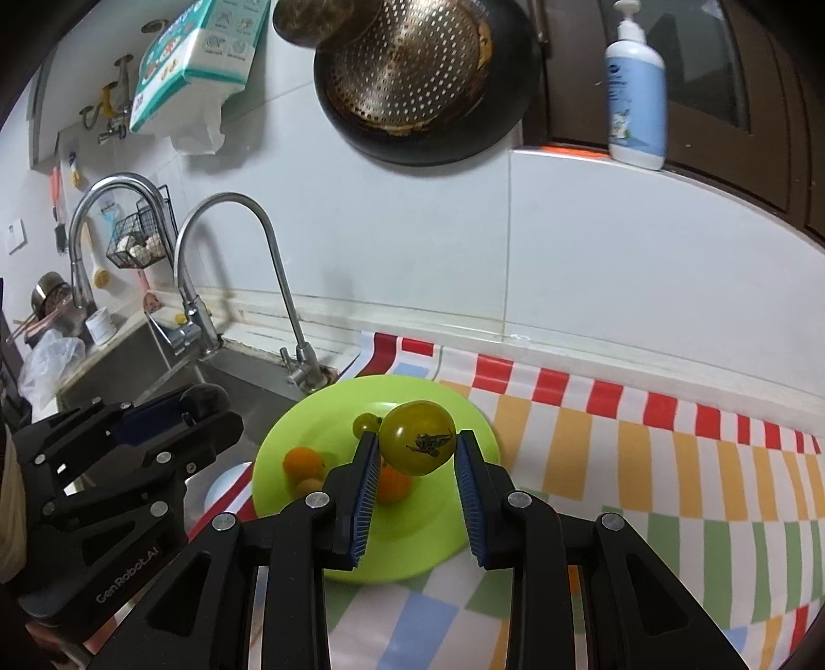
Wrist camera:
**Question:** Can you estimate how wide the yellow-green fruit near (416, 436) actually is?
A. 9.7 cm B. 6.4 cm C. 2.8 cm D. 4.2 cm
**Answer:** C

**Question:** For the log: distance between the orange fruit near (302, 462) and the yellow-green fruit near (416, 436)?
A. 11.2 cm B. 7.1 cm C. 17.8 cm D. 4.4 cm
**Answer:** C

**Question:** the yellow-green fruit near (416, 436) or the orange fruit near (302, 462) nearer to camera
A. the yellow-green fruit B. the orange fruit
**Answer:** A

